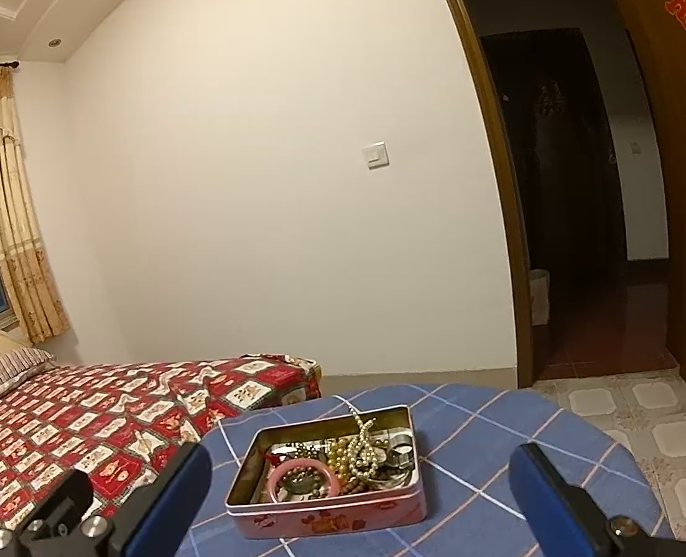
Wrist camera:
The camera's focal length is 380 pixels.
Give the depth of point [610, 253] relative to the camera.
2.48 m
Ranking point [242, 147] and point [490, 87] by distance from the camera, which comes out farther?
point [242, 147]
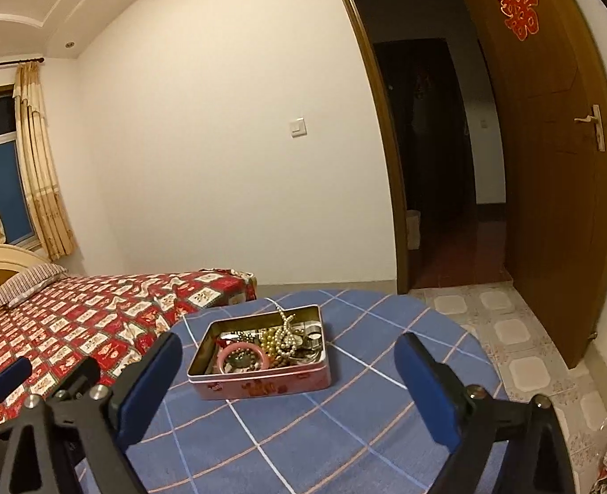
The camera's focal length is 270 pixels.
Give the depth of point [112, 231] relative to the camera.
2.05 m
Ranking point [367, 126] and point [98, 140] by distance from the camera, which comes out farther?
point [98, 140]
